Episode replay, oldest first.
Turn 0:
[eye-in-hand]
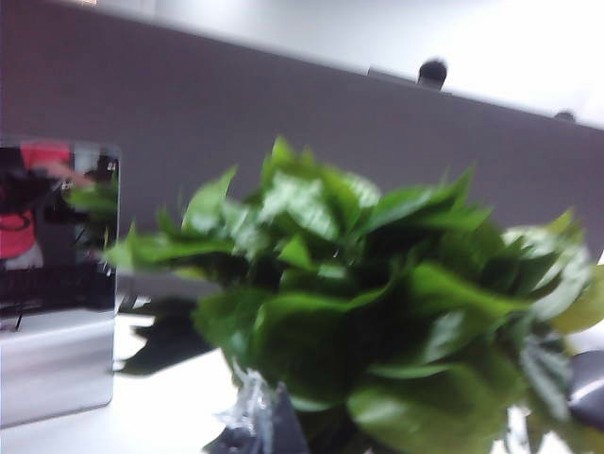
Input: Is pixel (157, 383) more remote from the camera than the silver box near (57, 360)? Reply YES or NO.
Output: YES
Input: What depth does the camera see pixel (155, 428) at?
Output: about 395 mm
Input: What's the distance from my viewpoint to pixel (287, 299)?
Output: about 192 mm
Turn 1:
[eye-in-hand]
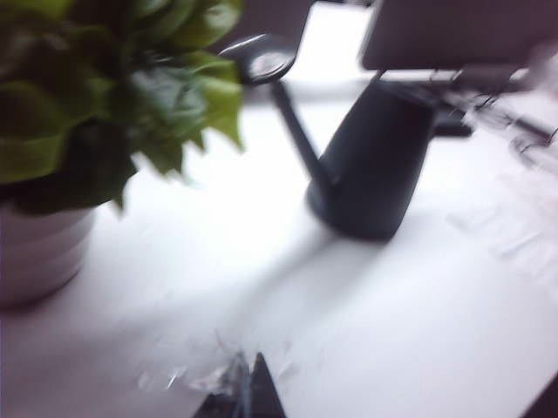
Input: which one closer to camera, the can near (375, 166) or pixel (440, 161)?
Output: the can near (375, 166)
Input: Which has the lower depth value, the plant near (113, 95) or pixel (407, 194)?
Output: the plant near (113, 95)
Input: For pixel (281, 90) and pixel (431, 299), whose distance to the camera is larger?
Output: pixel (431, 299)
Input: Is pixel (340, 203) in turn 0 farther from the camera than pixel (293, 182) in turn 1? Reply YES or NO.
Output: NO
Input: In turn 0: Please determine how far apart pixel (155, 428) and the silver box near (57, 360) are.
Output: about 108 mm
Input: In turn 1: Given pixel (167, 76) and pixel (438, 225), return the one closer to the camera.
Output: pixel (167, 76)
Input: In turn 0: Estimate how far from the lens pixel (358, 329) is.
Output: about 212 mm
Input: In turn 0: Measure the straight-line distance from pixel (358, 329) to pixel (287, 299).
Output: about 43 mm
